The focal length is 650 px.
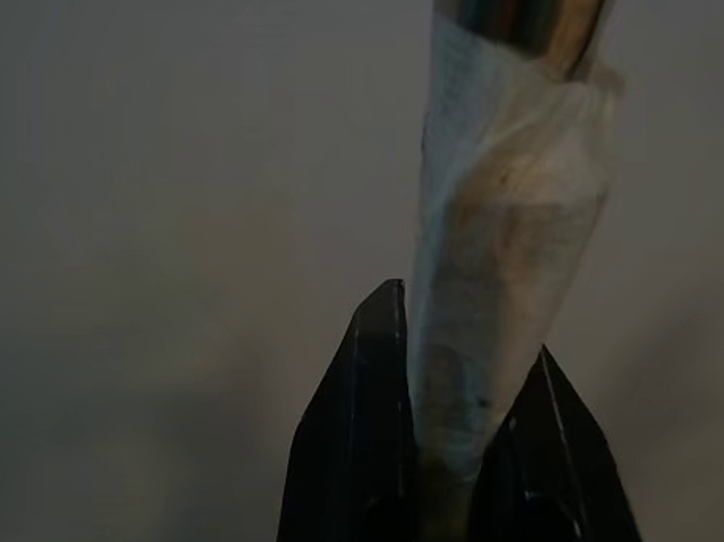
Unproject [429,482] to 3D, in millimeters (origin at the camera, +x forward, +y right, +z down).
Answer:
(73, 8, 24)

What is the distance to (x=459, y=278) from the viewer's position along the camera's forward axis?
60 millimetres

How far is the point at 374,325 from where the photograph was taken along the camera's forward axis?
0.082 meters

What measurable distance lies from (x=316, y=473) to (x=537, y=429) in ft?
0.079

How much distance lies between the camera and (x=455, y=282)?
0.197 ft

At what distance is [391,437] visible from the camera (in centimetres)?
6.9

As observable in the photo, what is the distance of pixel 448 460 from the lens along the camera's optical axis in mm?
71

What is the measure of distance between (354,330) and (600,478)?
0.109 feet

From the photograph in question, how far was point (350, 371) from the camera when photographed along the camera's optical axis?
0.250ft

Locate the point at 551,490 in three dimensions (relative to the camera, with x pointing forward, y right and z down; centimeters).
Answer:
(6.5, 1.9, 2.2)

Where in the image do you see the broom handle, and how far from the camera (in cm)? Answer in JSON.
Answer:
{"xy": [510, 230], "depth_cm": 5.7}

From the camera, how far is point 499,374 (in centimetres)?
6.4

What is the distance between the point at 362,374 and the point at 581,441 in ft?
0.083

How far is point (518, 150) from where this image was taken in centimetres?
5.4
